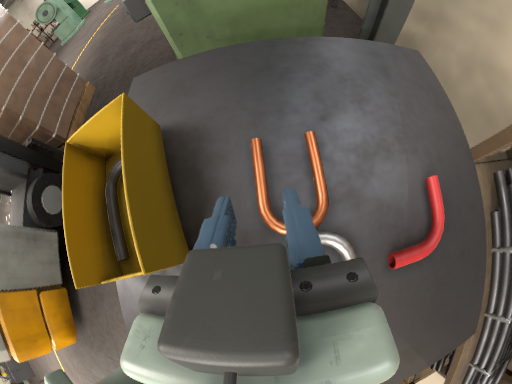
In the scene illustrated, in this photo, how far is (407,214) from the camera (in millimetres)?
210

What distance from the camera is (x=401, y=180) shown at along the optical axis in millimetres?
220

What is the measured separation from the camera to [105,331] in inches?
36.88

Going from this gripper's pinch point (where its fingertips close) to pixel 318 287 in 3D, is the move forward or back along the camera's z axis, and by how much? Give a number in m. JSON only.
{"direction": "back", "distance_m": 0.098}

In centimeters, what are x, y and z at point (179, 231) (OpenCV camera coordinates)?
(-9.9, 5.1, 23.3)

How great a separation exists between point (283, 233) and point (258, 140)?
0.119m

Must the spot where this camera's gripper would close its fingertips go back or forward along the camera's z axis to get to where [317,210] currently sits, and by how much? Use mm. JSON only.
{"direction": "forward", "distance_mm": 58}

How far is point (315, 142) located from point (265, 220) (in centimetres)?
11.5

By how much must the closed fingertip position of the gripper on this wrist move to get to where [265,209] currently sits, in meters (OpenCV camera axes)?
(0.009, 0.008, 0.064)

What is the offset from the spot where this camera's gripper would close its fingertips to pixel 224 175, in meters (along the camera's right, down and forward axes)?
(-0.043, -0.034, 0.093)

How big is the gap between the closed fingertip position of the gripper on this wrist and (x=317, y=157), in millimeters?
114

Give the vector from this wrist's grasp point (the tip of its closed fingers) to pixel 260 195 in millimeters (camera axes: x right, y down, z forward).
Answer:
(3, -8, 67)

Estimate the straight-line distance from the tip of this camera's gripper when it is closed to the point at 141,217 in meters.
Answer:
0.115

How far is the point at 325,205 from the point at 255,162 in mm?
99

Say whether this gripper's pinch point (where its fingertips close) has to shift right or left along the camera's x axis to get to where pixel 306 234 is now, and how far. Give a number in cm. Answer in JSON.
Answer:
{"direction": "right", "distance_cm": 2.5}

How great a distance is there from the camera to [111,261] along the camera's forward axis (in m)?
0.226

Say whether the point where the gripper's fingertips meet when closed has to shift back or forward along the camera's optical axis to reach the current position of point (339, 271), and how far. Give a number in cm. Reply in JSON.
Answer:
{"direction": "back", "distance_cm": 9.4}

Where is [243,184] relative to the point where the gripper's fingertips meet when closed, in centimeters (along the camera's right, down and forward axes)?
(-1.8, -2.1, 8.8)

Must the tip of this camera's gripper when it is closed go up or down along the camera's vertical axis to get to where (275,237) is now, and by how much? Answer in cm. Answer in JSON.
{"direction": "down", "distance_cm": 4.3}

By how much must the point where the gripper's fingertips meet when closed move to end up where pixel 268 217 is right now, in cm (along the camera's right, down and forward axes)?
(1.2, 1.7, 6.1)
